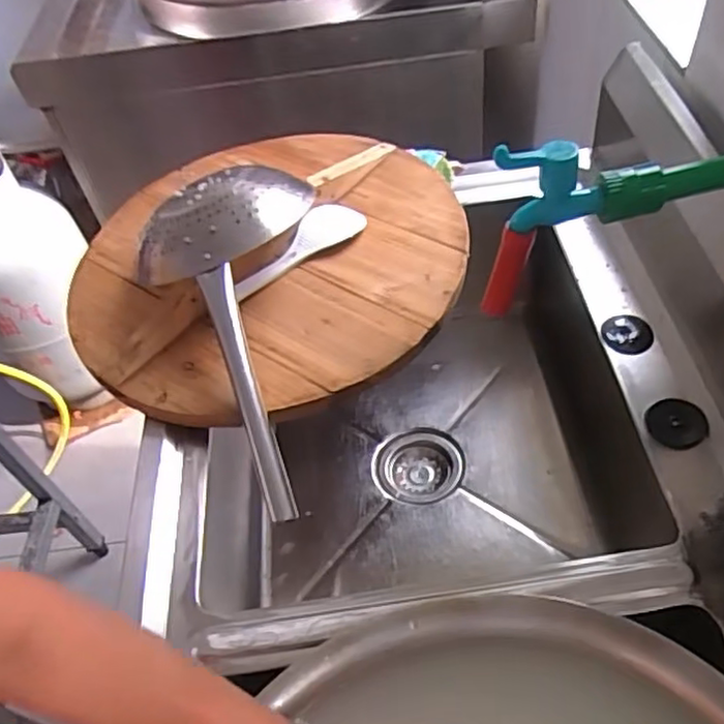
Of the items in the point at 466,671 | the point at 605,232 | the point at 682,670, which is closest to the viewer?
the point at 682,670

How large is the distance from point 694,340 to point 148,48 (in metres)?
1.112

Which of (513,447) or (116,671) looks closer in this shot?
(116,671)

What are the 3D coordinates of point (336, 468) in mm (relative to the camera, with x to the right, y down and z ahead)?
(-30, 134, 839)

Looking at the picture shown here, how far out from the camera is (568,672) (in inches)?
18.94

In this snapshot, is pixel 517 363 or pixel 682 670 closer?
pixel 682 670

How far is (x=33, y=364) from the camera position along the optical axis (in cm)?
149.1

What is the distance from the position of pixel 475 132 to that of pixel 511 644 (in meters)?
1.222

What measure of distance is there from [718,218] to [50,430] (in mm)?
1454

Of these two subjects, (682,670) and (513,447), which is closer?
(682,670)

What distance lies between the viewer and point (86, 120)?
1.282 m

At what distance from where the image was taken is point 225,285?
64.3cm

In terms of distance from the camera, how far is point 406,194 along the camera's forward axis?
79.8 centimetres

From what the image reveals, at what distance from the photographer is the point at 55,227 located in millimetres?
1317

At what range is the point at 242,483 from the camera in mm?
767

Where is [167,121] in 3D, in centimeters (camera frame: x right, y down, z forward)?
(-36.6, -45.4, 135.7)

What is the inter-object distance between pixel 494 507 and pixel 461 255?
298mm

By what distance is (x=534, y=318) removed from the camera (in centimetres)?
98.7

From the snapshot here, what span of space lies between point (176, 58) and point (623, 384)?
41.88 inches

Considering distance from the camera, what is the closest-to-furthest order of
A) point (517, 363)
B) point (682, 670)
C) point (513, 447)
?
point (682, 670)
point (513, 447)
point (517, 363)

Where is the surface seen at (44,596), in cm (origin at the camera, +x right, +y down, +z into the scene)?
(-16.4, 12.2, 35.3)

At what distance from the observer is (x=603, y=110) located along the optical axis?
2.881 feet

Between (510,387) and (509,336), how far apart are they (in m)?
0.093
